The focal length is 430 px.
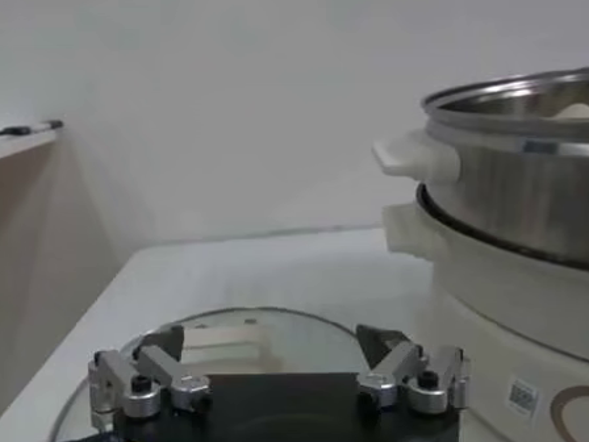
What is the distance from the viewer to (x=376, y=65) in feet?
2.022

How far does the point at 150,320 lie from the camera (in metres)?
0.484

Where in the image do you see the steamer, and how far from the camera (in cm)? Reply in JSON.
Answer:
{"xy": [560, 183], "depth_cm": 22.3}

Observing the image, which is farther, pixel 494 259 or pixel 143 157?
pixel 143 157

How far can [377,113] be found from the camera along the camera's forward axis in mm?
638

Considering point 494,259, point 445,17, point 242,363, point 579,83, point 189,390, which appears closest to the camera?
point 189,390

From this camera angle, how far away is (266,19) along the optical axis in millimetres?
595

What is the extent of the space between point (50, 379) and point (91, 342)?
61 millimetres

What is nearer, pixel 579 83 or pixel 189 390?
pixel 189 390

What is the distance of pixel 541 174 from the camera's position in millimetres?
230

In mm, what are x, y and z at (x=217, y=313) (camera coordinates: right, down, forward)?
(-87, 105, 479)

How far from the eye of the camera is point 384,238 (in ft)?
2.116

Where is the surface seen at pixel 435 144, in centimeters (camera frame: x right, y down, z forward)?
(9.1, -5.0, 29.2)

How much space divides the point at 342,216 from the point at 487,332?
41.0 cm

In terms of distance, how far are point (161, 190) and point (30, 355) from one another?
0.436m

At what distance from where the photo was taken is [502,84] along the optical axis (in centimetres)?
40.5

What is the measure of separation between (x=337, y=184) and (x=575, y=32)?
0.360 meters

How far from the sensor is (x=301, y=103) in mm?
633
